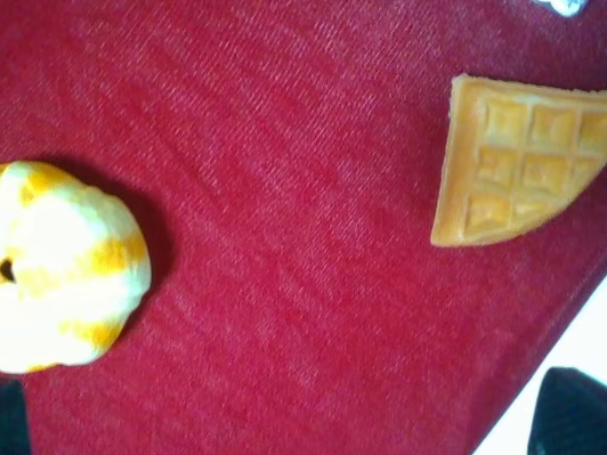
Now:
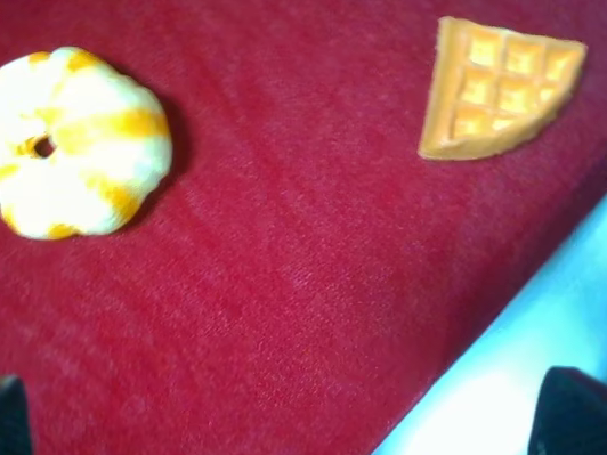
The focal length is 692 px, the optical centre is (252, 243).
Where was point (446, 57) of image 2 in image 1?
[459, 130]
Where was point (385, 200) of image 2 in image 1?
[395, 285]
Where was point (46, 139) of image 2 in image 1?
[12, 257]
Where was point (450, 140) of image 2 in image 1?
[465, 237]
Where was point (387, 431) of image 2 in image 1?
out of view
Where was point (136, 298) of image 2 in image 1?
[133, 413]
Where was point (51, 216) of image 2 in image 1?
[29, 356]
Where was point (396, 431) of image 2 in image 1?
out of view
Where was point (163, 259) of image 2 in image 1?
[157, 370]
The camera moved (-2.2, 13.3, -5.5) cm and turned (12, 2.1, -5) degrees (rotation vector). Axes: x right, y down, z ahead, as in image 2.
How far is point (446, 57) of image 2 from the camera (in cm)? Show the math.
Match in image 1: (459, 130)
Lens distortion: small
Corrected for the turn = (459, 130) rotated by (-12, -2.1, 5) degrees = (432, 293)
Shift in y = 293 - 57 = 236 px
Pixels from centre = 293 - 243 = 50 px
Depth = (focal length × move down - pixels from centre × move ahead) / shift = (692 × 13.3 - 50 × (-5.5)) / 236 = (9203.6 - (-275)) / 236 = 9478.6 / 236 = 40.2 cm
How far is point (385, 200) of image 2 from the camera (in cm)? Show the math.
Match in image 1: (395, 285)
Lens distortion: small
Corrected for the turn = (395, 285) rotated by (-12, -2.1, 5) degrees = (363, 445)
Shift in y = 445 - 200 = 245 px
Pixels from centre = 445 - 243 = 202 px
Depth = (focal length × move down - pixels from centre × move ahead) / shift = (692 × 13.3 - 202 × (-5.5)) / 245 = (9203.6 - (-1111)) / 245 = 10314.6 / 245 = 42.1 cm
